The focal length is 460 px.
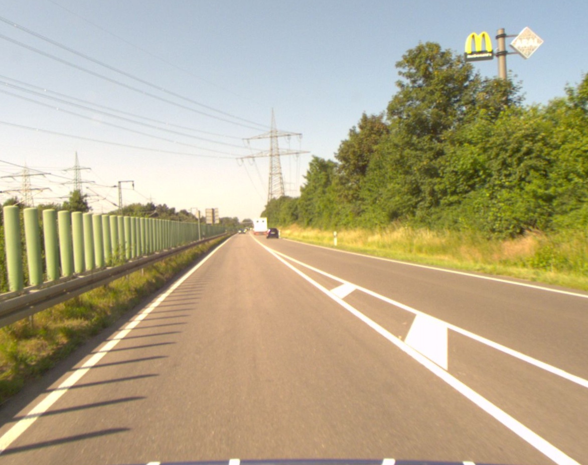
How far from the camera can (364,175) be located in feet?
135

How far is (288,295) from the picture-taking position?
36.4 feet

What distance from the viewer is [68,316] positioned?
791 centimetres

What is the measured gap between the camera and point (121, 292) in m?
10.7

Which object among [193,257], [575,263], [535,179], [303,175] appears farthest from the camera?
[303,175]

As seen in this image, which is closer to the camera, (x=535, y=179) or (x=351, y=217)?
(x=535, y=179)

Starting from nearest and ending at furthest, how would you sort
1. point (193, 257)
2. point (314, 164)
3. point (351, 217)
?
point (193, 257) → point (351, 217) → point (314, 164)

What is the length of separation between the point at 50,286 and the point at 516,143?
18.0 m

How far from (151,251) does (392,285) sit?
8.26 metres

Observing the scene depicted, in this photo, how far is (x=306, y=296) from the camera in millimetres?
10795

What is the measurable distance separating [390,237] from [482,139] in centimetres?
1264

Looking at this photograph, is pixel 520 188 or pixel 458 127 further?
pixel 458 127

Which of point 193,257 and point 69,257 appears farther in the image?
point 193,257

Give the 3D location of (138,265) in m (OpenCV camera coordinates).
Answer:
(-4.32, 0.91, 12.08)

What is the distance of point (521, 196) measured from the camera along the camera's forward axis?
751 inches

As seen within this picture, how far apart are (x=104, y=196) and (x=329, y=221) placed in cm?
2530

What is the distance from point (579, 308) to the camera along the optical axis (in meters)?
9.19

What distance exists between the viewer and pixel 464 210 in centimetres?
2288

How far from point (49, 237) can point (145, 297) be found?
363 cm

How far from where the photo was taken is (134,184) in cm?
4576

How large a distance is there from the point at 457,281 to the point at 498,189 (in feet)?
27.8

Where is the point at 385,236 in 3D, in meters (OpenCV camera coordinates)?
(6.02, 0.29, 32.62)

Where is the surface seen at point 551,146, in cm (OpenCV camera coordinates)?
(1001, -340, 1967)
